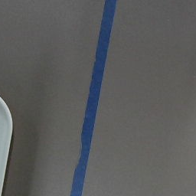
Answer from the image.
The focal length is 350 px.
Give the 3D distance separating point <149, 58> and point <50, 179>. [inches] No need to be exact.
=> 6 inches
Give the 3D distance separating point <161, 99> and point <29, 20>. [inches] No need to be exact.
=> 5 inches
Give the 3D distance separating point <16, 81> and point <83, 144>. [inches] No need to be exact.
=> 3 inches
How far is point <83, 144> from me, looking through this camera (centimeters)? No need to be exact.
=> 32 centimeters
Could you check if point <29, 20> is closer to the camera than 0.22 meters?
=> no
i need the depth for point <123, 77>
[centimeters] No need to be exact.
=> 32 centimeters
